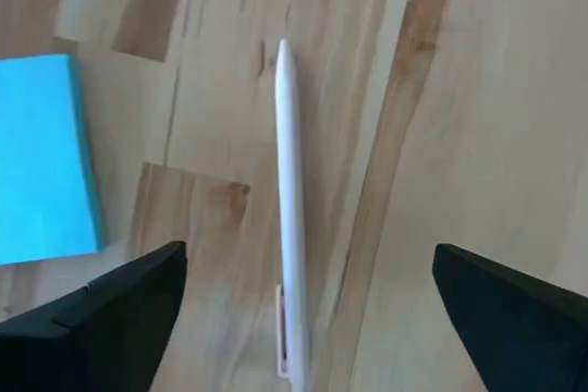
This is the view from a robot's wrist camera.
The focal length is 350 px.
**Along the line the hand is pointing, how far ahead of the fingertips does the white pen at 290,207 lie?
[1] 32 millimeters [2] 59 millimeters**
[1]

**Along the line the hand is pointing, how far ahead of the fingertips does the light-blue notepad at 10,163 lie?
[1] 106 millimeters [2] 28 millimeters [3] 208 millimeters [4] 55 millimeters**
[2]

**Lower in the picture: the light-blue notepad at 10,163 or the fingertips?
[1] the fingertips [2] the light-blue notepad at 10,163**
[1]

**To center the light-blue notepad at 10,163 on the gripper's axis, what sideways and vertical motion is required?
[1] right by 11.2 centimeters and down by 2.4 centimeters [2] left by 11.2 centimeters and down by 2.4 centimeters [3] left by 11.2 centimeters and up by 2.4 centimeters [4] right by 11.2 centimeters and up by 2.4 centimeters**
[3]

